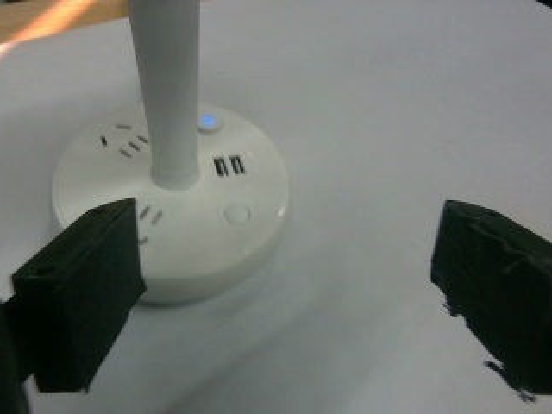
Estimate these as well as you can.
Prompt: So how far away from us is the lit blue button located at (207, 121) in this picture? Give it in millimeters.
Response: Its depth is about 206 millimeters.

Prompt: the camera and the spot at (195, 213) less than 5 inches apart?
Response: Nope

